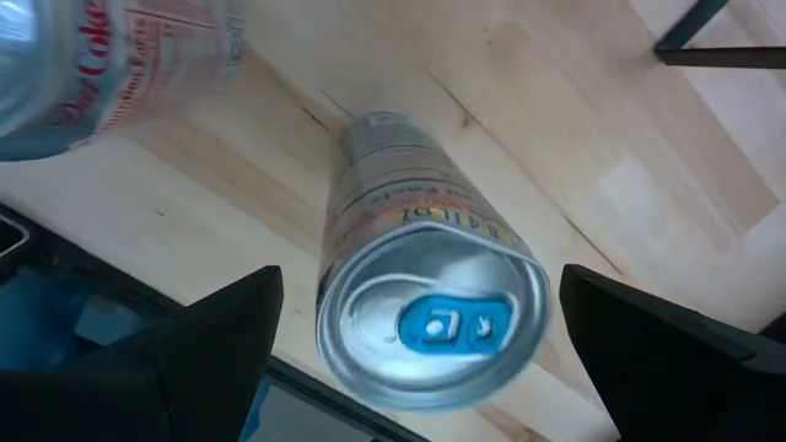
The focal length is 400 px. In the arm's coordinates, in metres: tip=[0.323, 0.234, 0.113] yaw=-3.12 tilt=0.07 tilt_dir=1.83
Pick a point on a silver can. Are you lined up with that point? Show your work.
Silver can: pixel (432, 296)
Going straight down, the gripper lands at: (431, 289)
Gap right in the picture: about -0.001 m
Gap up in the picture: about 0.004 m
Picture right, in the arm's axes = (cos(yaw), sin(yaw)) = (cos(-3.12), sin(-3.12)) = (-1.000, -0.022)
Picture up, in the arm's axes = (-sin(yaw), cos(yaw)) = (0.022, -1.000)
Move = gap right * picture right + gap up * picture up = -0.001 * (-1.000, -0.022) + 0.004 * (0.022, -1.000) = (0.001, -0.004) m
Goal = tip + move = (0.323, 0.234) + (0.001, -0.004) = (0.324, 0.230) m
Distance to move = sqrt(0.001^2 + (-0.004)^2) = 0.004 m
Lined up (within 0.02 m)? 0.004 < 0.02, so yes
